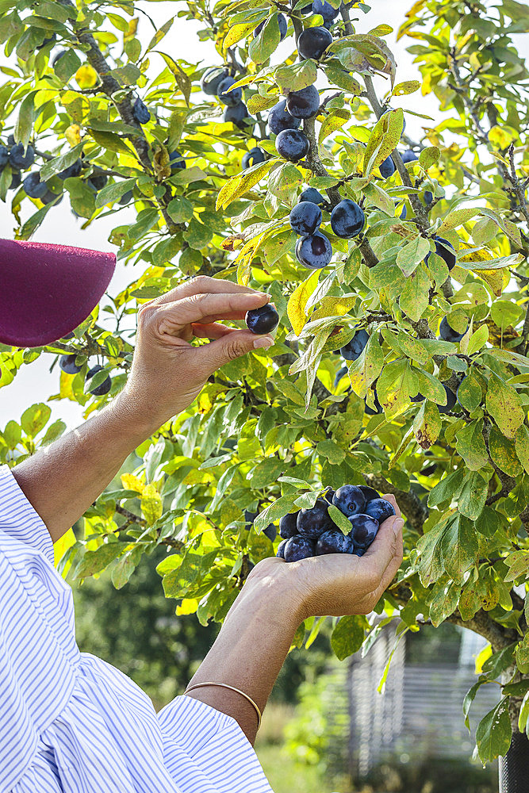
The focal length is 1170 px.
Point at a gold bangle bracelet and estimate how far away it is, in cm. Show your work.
Position in the image: (231, 689)
Endpoints: (197, 683), (260, 711)
Size in the image = √((260 - 197)² + (711 - 683)²) = 69 px
Actual size ≈ 5.4 cm
Distance = focal length · actual size / size in the image = 1170 · 5.4 / 69 = 91.6 cm
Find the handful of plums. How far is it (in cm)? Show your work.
Position in the image: (327, 532)
Endpoints: (277, 548), (389, 502)
Size in the image = √((389 - 277)² + (548 - 502)²) = 121 px
Actual size ≈ 10.8 cm
Distance = focal length · actual size / size in the image = 1170 · 10.8 / 121 = 104.4 cm
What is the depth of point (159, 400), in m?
0.989
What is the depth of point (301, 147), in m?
0.989
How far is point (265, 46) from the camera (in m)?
1.007
